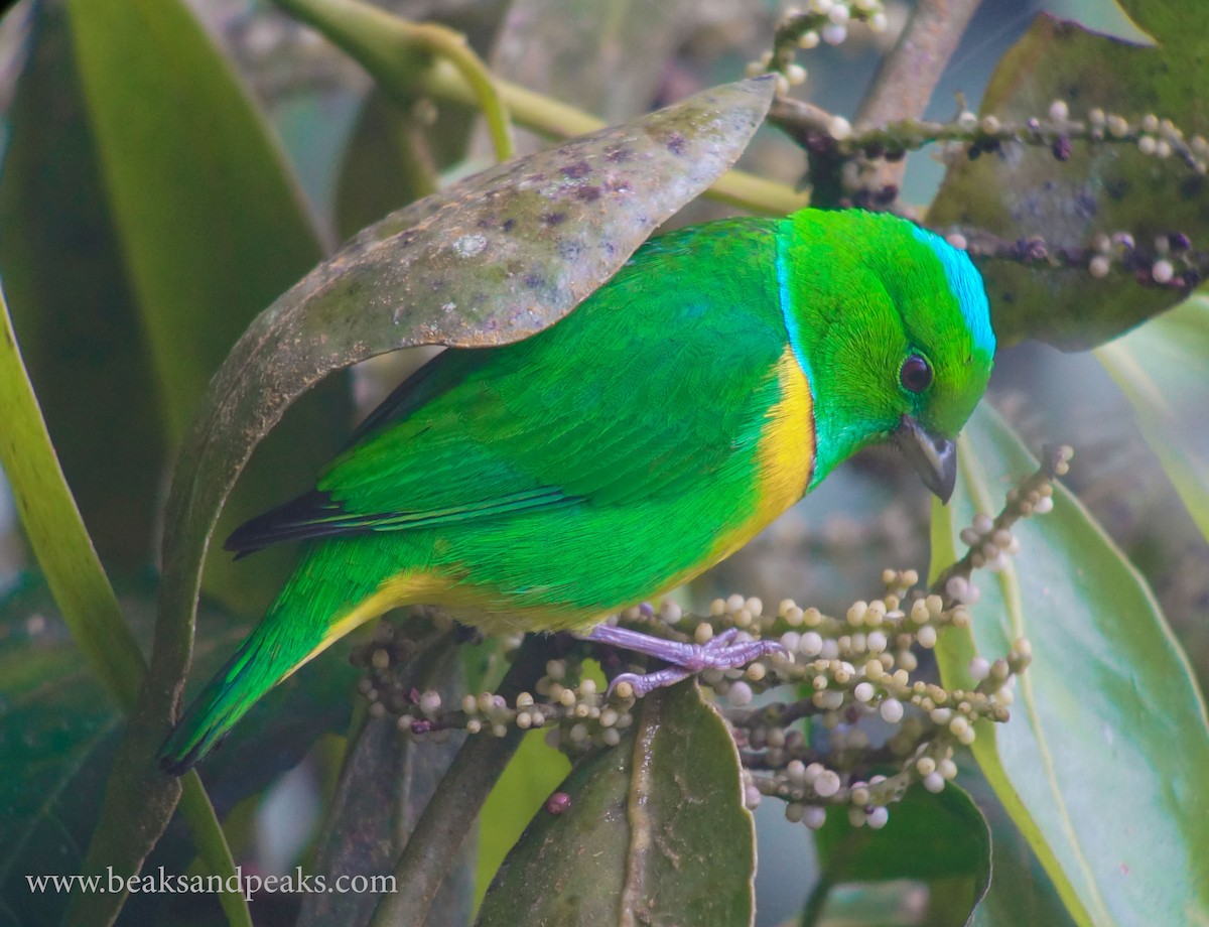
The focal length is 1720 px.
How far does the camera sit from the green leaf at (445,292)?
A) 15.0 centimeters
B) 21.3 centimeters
B) 21.3 centimeters
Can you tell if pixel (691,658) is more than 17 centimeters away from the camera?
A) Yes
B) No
A) Yes
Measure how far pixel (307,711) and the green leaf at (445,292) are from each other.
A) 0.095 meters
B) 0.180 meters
A) 0.095 meters
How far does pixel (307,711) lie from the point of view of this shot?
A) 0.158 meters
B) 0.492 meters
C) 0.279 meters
C) 0.279 meters
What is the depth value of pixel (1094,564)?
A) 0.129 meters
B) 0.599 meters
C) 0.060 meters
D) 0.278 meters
D) 0.278 meters
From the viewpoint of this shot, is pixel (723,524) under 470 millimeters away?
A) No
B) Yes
B) Yes
